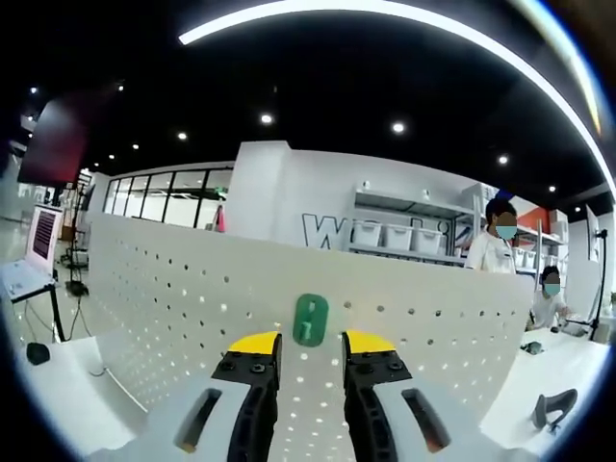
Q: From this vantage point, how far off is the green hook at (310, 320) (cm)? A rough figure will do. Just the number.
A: 15
